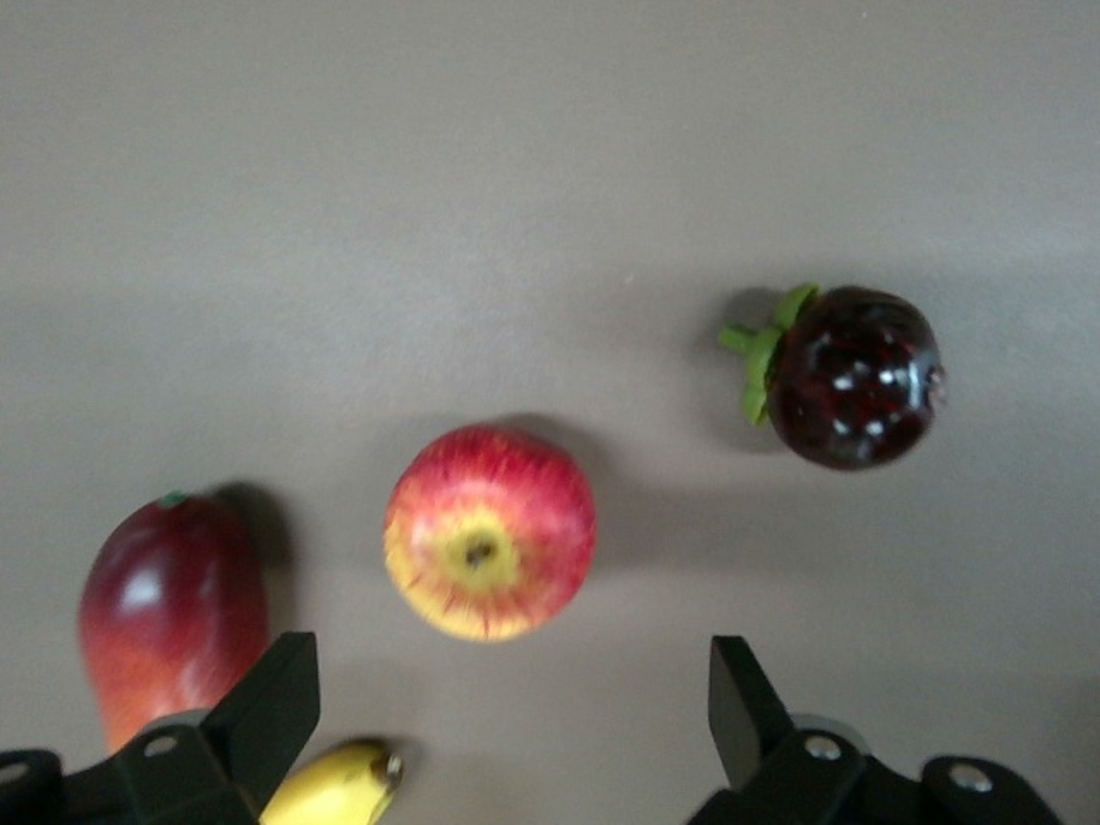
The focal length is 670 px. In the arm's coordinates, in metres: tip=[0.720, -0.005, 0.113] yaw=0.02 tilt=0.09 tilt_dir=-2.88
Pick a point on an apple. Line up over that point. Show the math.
Apple: at (490, 530)
Going straight down, the gripper lands at: (538, 593)
Error right in the image ≈ -0.016 m
Error up in the image ≈ 0.020 m
Image right, in the arm's axes = (cos(yaw), sin(yaw)) = (cos(0.02), sin(0.02)) = (1.000, 0.020)
Image up, in the arm's axes = (-sin(yaw), cos(yaw)) = (-0.020, 1.000)
Move = error right · image right + error up · image up = -0.016 · (1.000, 0.020) + 0.020 · (-0.020, 1.000) = (-0.016, 0.020) m
Goal = tip + move = (0.720, -0.005) + (-0.016, 0.020) = (0.704, 0.015) m
Length of the move = √((-0.016)² + 0.020²) = 0.026 m
Already lined up (within 0.02 m)? 0.026 ≥ 0.02, so no
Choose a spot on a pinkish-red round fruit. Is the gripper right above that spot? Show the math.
Pinkish-red round fruit: at (172, 611)
Going straight down, the gripper lands at: (538, 593)
Error right in the image ≈ -0.136 m
Error up in the image ≈ -0.014 m
Image right, in the arm's axes = (cos(yaw), sin(yaw)) = (cos(0.02), sin(0.02)) = (1.000, 0.020)
Image up, in the arm's axes = (-sin(yaw), cos(yaw)) = (-0.020, 1.000)
Move = error right · image right + error up · image up = -0.136 · (1.000, 0.020) + (-0.014) · (-0.020, 1.000) = (-0.136, -0.017) m
Goal = tip + move = (0.720, -0.005) + (-0.136, -0.017) = (0.584, -0.022) m
Length of the move = √((-0.136)² + (-0.017)²) = 0.137 m
Lined up (within 0.02 m)? 0.137 ≥ 0.02, so no
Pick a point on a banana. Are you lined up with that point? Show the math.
Banana: at (336, 784)
Going straight down, the gripper lands at: (538, 593)
Error right in the image ≈ -0.092 m
Error up in the image ≈ -0.100 m
Image right, in the arm's axes = (cos(yaw), sin(yaw)) = (cos(0.02), sin(0.02)) = (1.000, 0.020)
Image up, in the arm's axes = (-sin(yaw), cos(yaw)) = (-0.020, 1.000)
Move = error right · image right + error up · image up = -0.092 · (1.000, 0.020) + (-0.100) · (-0.020, 1.000) = (-0.090, -0.102) m
Goal = tip + move = (0.720, -0.005) + (-0.090, -0.102) = (0.630, -0.107) m
Length of the move = √((-0.090)² + (-0.102)²) = 0.136 m
Lined up (within 0.02 m)? 0.136 ≥ 0.02, so no
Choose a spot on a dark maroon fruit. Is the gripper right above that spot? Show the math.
Dark maroon fruit: at (853, 378)
Going straight down, the gripper lands at: (538, 593)
Error right in the image ≈ 0.099 m
Error up in the image ≈ 0.068 m
Image right, in the arm's axes = (cos(yaw), sin(yaw)) = (cos(0.02), sin(0.02)) = (1.000, 0.020)
Image up, in the arm's axes = (-sin(yaw), cos(yaw)) = (-0.020, 1.000)
Move = error right · image right + error up · image up = 0.099 · (1.000, 0.020) + 0.068 · (-0.020, 1.000) = (0.098, 0.070) m
Goal = tip + move = (0.720, -0.005) + (0.098, 0.070) = (0.818, 0.065) m
Length of the move = √(0.098² + 0.070²) = 0.120 m
Lined up (within 0.02 m)? 0.120 ≥ 0.02, so no
